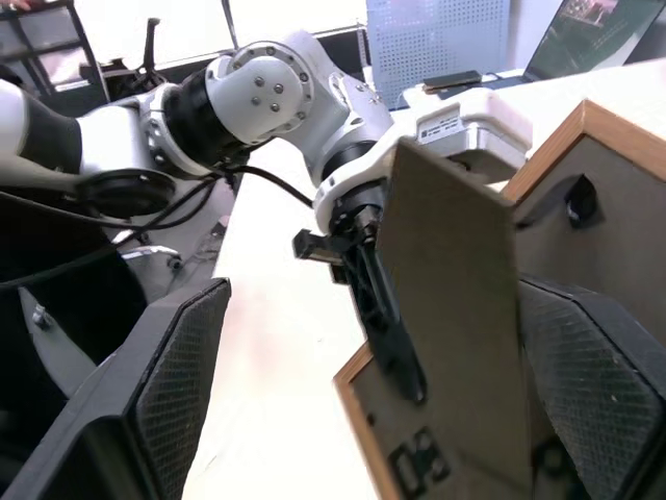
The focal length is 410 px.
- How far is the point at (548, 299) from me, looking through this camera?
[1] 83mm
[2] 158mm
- [1]
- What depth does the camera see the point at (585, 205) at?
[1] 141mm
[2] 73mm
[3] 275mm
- [1]
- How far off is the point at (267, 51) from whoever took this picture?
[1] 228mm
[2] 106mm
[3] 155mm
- [1]
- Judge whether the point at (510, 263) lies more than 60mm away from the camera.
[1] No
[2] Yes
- [2]
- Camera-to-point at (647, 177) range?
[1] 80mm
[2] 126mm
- [2]
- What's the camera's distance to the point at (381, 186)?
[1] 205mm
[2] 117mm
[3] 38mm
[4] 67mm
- [1]
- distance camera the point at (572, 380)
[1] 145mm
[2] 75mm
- [2]
